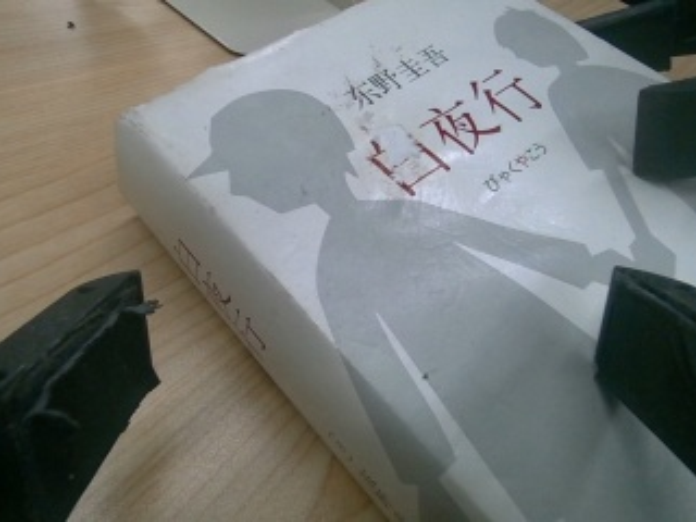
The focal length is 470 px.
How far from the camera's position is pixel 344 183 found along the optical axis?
0.119 metres

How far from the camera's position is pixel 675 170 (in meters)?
0.118

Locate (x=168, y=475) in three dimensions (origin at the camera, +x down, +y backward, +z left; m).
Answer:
(0.049, -0.106, 0.041)

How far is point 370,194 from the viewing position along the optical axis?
118 millimetres

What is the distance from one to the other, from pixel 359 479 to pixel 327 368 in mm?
29

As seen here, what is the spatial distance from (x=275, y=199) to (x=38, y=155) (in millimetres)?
99

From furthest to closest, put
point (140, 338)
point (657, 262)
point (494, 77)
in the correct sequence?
point (494, 77)
point (657, 262)
point (140, 338)

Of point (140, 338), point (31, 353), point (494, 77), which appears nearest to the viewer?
point (31, 353)

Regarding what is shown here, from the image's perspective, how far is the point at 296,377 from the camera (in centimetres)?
10.6

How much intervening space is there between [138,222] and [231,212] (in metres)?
0.056

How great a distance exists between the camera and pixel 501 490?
0.084 metres

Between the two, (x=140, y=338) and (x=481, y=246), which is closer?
(x=140, y=338)

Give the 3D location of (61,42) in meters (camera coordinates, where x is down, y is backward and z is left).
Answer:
(-0.094, -0.193, 0.123)

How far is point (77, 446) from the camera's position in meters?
0.067

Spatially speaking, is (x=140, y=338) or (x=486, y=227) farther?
(x=486, y=227)

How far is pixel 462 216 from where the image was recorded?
119mm

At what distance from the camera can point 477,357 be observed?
98mm

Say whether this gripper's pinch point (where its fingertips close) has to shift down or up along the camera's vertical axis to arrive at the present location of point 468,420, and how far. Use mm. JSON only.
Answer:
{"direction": "down", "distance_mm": 24}

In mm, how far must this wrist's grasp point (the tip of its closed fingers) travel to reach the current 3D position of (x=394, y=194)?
25

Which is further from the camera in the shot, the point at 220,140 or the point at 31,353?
the point at 220,140

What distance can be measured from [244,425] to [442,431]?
0.053 m

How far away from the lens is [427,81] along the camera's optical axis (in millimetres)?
140

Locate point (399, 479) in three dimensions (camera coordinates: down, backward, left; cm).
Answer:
(4.3, -9.3, -1.0)

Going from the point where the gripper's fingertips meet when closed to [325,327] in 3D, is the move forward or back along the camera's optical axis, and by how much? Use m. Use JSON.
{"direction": "back", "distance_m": 0.018}

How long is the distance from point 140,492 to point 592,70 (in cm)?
17.1

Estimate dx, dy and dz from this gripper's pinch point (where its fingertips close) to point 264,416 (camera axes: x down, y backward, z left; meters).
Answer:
(0.034, -0.007, 0.025)

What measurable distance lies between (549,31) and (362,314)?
0.407 feet
